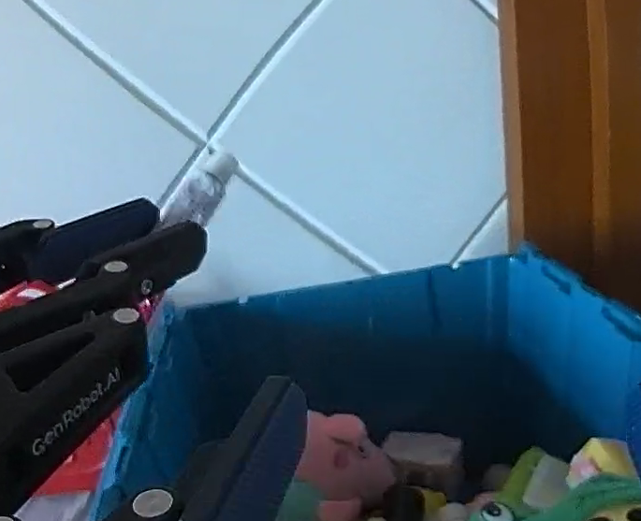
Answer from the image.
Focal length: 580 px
As seen in the photo, which lies farther from the camera: the surface at [619, 268] or the surface at [540, 489]? Answer: The surface at [619, 268]
Estimate how far the surface at [526, 462] lies from the surface at [633, 47] in the physical scene. Use mm. Answer: 605 mm
Hey, which is nearer the camera, the surface at [526, 462] or the surface at [140, 452]? Answer: The surface at [140, 452]
How far from the camera would you say the surface at [509, 517] is? Use mm. Answer: 263 mm
In this picture, how far from the camera is the surface at [504, 4]? Use mm. Answer: 719 mm
What's the distance to the surface at [633, 47] from the camera position? Use mm. Answer: 688 mm
Kindly provide the distance between the surface at [509, 517] and the surface at [504, 4]. Use mm. Answer: 689 mm
